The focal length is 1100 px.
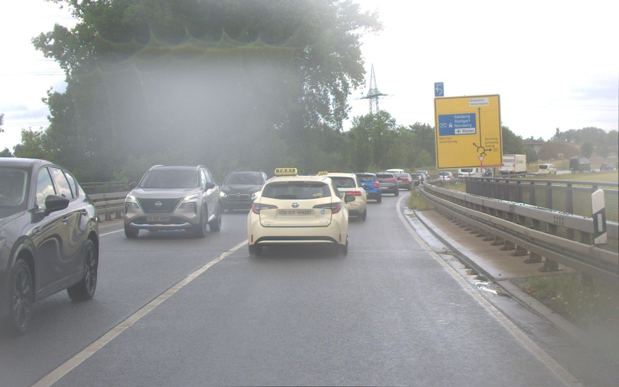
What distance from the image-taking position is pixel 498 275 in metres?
15.4

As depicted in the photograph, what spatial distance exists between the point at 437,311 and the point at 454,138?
5754 centimetres

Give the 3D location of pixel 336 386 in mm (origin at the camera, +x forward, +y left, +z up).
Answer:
(7913, -211, -1398)

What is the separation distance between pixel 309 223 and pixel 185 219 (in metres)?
7.65

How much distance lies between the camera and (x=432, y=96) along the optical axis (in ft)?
226

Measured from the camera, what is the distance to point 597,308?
11.1 m

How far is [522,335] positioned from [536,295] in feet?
9.59

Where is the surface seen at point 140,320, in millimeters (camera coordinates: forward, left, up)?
(11335, 1709, -1331)

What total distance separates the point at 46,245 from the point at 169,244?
39.9 ft

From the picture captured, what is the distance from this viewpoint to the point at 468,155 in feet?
226

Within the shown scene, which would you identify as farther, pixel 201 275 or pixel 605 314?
pixel 201 275

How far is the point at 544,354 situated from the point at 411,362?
1.24 meters

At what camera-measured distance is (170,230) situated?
25565mm

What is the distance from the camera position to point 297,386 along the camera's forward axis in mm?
7920

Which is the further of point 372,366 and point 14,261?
point 14,261

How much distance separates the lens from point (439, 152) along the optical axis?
226ft

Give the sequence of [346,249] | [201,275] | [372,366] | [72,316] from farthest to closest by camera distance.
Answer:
[346,249] > [201,275] > [72,316] > [372,366]

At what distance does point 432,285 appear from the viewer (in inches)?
569

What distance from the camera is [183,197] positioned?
84.2 feet

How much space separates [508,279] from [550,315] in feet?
10.6

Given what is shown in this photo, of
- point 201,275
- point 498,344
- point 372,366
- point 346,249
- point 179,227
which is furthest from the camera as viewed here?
point 179,227

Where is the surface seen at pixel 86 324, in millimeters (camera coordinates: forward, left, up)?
(11202, 2240, -1361)

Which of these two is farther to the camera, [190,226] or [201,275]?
[190,226]
